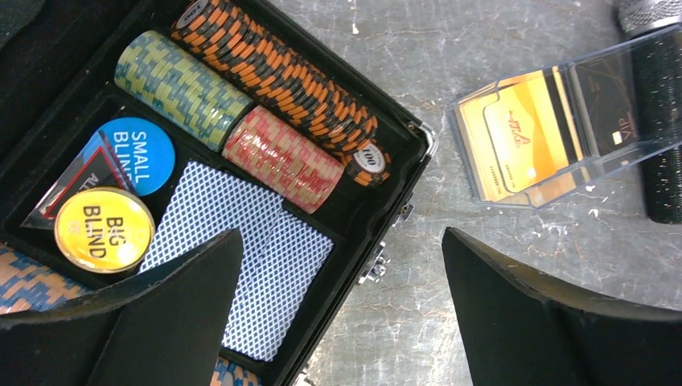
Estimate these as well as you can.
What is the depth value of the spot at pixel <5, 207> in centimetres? Approx. 18.4 centimeters
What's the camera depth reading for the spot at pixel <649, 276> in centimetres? Approx. 35.6 centimeters
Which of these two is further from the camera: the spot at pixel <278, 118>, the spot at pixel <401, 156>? The spot at pixel <401, 156>
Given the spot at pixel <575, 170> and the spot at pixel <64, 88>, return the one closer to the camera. The spot at pixel <64, 88>
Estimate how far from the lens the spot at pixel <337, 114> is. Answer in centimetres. Approx. 22.4 centimeters
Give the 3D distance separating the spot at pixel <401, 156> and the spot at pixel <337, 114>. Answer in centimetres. Approx. 5.8 centimeters
